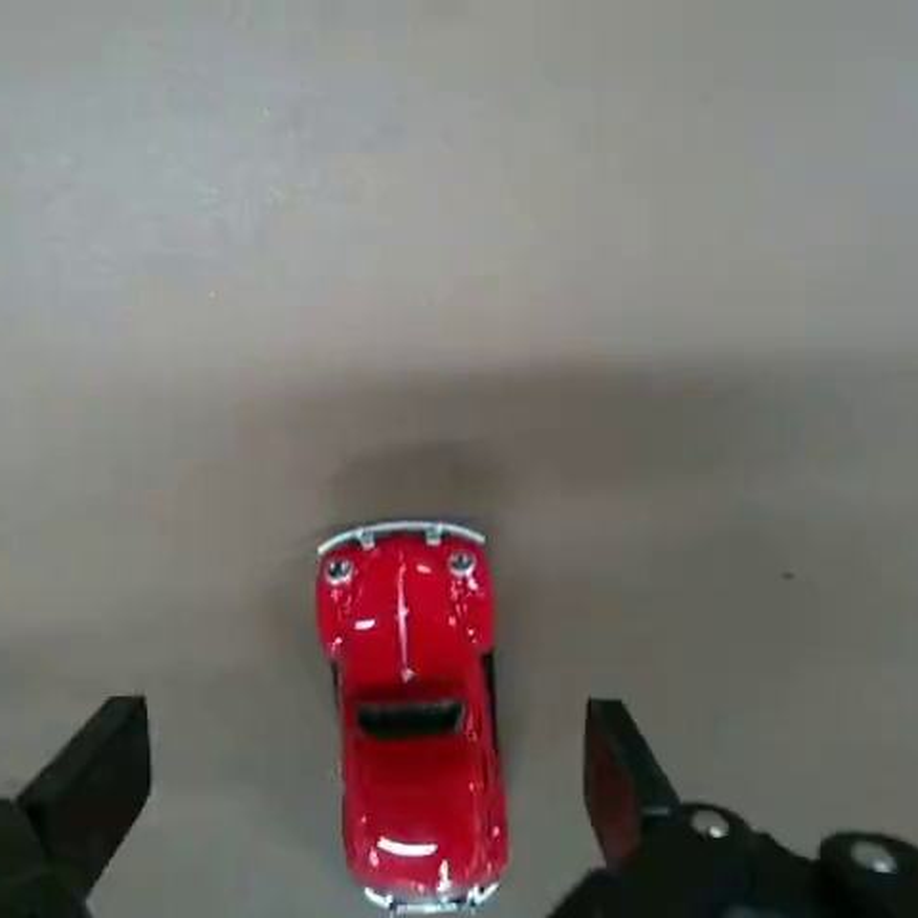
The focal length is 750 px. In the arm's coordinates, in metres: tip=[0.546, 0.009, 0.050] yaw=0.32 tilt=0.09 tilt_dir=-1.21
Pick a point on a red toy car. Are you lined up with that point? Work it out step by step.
Red toy car: at (408, 708)
Going straight down, the gripper lands at: (377, 659)
Gap right in the picture ≈ 0.007 m
Gap up in the picture ≈ -0.010 m
Picture right, in the arm's axes = (cos(yaw), sin(yaw)) = (cos(0.32), sin(0.32)) = (0.949, 0.315)
Picture up, in the arm's axes = (-sin(yaw), cos(yaw)) = (-0.315, 0.949)
Move = gap right × picture right + gap up × picture up = 0.007 × (0.949, 0.315) + (-0.010) × (-0.315, 0.949) = (0.010, -0.007) m
Target = tip + move = (0.546, 0.009) + (0.010, -0.007) = (0.556, 0.002) m
Length of the move = √(0.010² + (-0.007)²) = 0.012 m
Lined up (within 0.02 m)? 0.012 < 0.02, so yes
